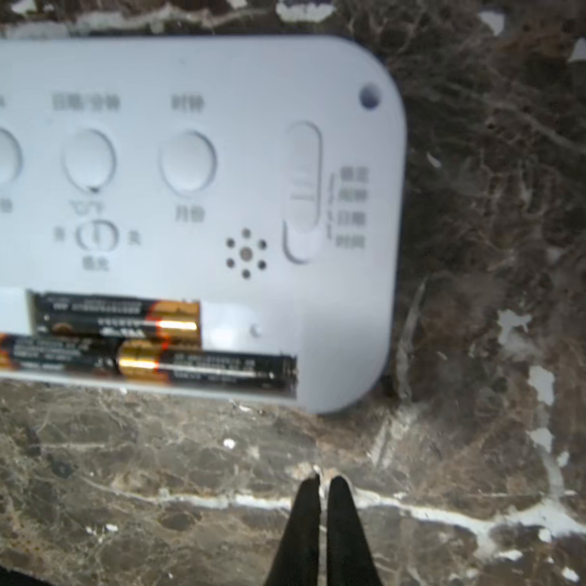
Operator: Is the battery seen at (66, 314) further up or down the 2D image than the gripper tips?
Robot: Up.
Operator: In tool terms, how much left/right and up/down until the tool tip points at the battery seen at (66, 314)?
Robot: 6.5 centimetres to the left, then 4.8 centimetres up.
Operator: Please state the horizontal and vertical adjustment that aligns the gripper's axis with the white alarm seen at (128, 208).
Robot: 4.4 centimetres to the left, then 7.2 centimetres up.
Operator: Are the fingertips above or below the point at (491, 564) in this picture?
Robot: Above.
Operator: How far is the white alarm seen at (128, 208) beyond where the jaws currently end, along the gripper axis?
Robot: 1.1 centimetres.
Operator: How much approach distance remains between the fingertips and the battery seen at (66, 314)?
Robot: 0.9 centimetres.
